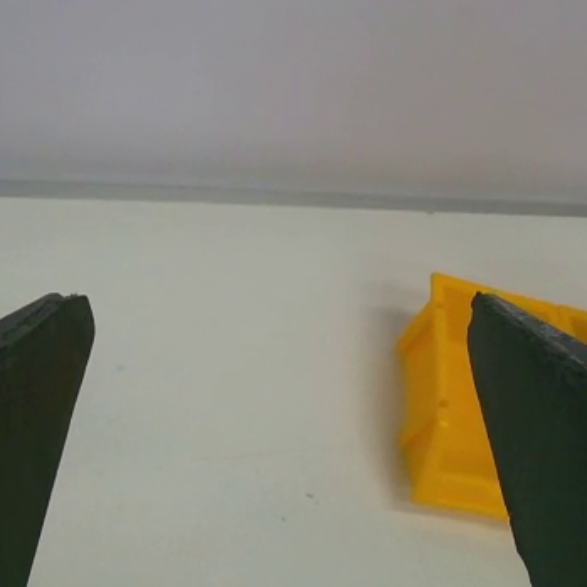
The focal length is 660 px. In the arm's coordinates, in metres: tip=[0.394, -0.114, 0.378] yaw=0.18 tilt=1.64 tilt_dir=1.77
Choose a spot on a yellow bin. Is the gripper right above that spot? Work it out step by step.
Yellow bin: pixel (443, 438)
Where the gripper would land: below the image
Offset right in the image ≈ 0.201 m
Offset up in the image ≈ 0.132 m
Image right, in the arm's axes = (cos(yaw), sin(yaw)) = (cos(0.18), sin(0.18)) = (0.984, 0.179)
Image up, in the arm's axes = (-sin(yaw), cos(yaw)) = (-0.179, 0.984)
Move = offset right × image right + offset up × image up = 0.201 × (0.984, 0.179) + 0.132 × (-0.179, 0.984) = (0.174, 0.166) m
Goal = tip + move = (0.394, -0.114) + (0.174, 0.166) = (0.568, 0.052) m
Length of the move = √(0.174² + 0.166²) = 0.240 m
Lined up (within 0.02 m)? 0.240 ≥ 0.02, so no
